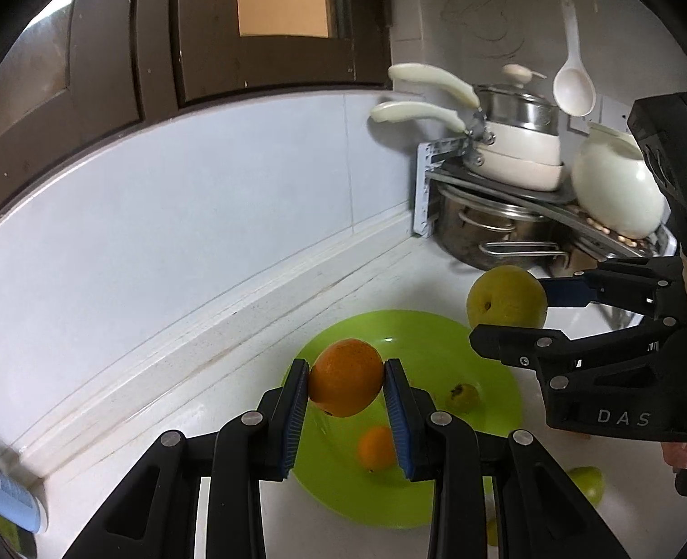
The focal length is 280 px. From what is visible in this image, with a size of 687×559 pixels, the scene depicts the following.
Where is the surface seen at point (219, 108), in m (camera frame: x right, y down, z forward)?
(-0.113, -0.158, 0.202)

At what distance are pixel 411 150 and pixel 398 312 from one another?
0.902 feet

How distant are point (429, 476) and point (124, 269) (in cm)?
26.6

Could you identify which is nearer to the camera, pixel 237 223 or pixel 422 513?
pixel 422 513

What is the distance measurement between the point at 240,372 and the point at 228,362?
2.3 cm

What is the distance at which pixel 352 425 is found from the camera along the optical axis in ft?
0.71

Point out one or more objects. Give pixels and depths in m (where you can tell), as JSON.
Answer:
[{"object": "green fruit", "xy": [586, 484]}, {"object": "green plate", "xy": [421, 332], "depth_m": 0.286}, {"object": "small yellowish fruit", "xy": [462, 397], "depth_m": 0.202}, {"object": "white counter", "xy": [241, 351], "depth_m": 0.298}]

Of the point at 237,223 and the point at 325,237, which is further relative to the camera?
the point at 325,237

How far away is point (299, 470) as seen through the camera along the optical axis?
0.563 feet

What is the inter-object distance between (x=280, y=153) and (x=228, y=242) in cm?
10.8

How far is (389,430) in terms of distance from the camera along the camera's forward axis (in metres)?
0.19

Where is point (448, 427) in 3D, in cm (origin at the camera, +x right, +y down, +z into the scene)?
(3.0, 4.1, 6.6)

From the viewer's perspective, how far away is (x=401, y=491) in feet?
0.52

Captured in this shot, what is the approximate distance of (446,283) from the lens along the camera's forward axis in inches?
14.68

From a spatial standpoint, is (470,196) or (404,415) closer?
(404,415)

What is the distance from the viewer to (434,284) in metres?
0.37

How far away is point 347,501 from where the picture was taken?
15.1 centimetres

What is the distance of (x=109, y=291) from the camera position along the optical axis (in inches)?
7.32
